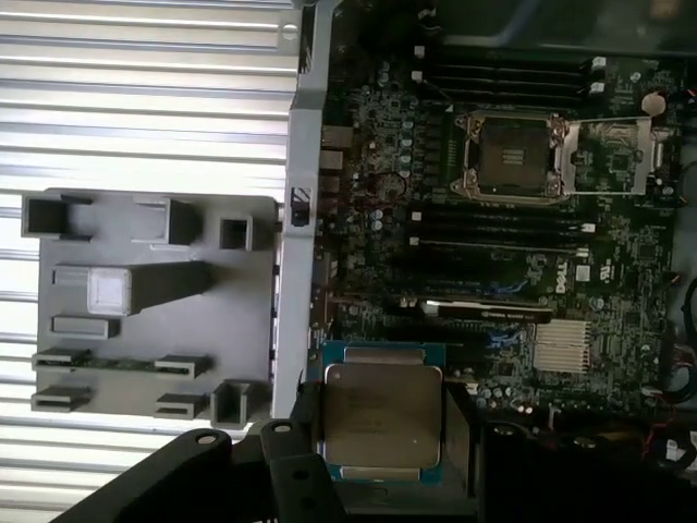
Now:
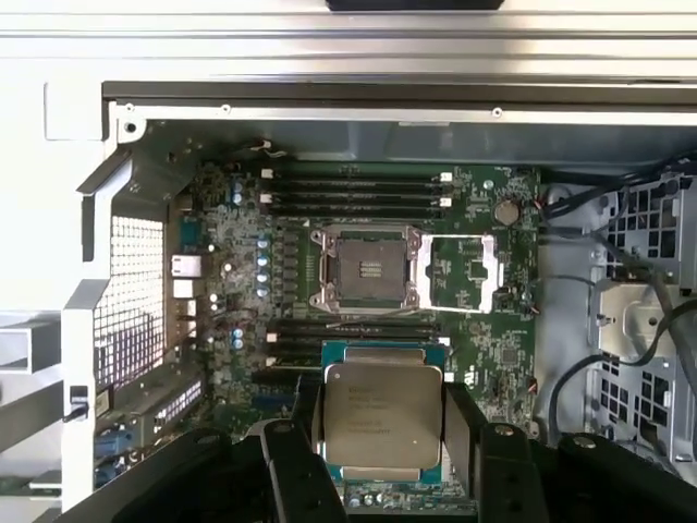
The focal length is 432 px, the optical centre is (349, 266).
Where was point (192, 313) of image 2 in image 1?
[334, 189]
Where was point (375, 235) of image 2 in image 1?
[519, 123]
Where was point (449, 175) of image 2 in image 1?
[603, 60]
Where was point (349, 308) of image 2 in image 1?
[489, 195]
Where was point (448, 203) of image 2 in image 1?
[600, 88]
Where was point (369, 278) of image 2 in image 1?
[511, 165]
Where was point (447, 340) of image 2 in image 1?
[590, 227]
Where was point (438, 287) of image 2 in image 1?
[579, 178]
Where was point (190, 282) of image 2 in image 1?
[339, 154]
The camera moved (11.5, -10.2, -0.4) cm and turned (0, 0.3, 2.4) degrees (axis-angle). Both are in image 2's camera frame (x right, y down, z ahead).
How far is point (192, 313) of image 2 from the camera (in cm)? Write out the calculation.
Match in image 1: (334, 189)
Lens distortion: small
With the camera's turn undone = (334, 189) rotated by (0, -0.3, -2.4) degrees = (329, 190)
Disparity in x = 329 - 192 = 137 px
Pixels from centre = 329 - 349 = -20 px
Depth = (focal length * move right - pixels from centre * move ahead) / disparity = (432 * 11.5 - (-20) * (-0.4)) / 137 = (4968 - 8) / 137 = 4960 / 137 = 36.2 cm
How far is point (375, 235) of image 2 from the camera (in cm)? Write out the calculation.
Match in image 1: (519, 123)
Lens distortion: small
With the camera's turn undone = (519, 123) rotated by (0, -0.3, -2.4) degrees = (510, 116)
Disparity in x = 510 - 375 = 135 px
Pixels from centre = 510 - 349 = 161 px
Depth = (focal length * move right - pixels from centre * move ahead) / disparity = (432 * 11.5 - 161 * (-0.4)) / 135 = (4968 - (-64.4)) / 135 = 5032.4 / 135 = 37.3 cm
